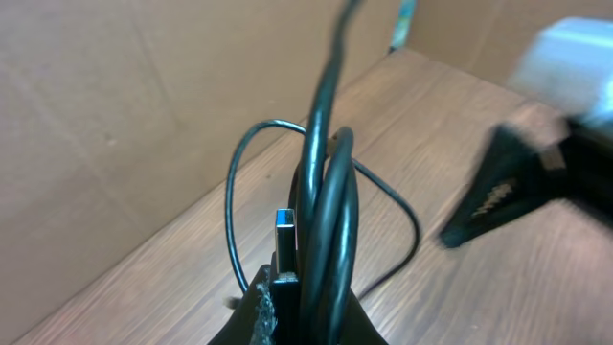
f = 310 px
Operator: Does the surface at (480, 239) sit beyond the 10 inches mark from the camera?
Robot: yes
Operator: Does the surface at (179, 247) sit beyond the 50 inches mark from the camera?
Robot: no
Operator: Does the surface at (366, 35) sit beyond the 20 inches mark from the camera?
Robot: yes
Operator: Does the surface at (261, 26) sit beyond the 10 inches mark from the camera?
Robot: yes
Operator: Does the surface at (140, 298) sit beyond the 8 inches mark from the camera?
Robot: yes
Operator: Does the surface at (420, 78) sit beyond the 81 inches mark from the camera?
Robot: no
